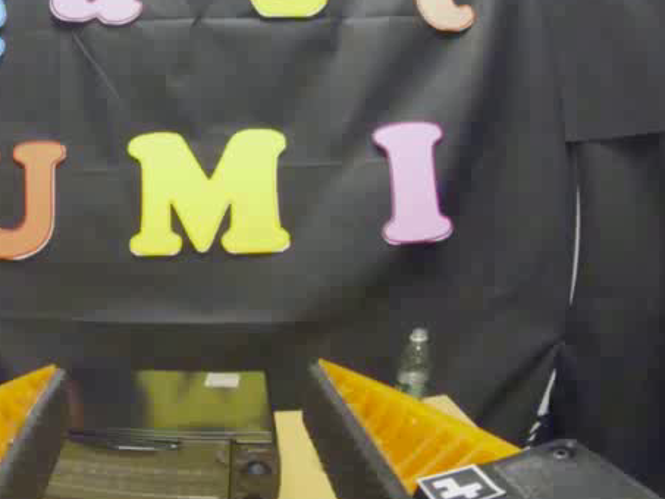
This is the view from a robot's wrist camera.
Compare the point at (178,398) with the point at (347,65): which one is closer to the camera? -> The point at (178,398).
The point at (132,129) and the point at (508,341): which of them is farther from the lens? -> The point at (508,341).
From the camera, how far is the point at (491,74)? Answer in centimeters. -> 110 centimetres.
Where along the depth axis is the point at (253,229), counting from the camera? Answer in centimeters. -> 102 centimetres.
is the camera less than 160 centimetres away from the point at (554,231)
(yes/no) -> Yes.
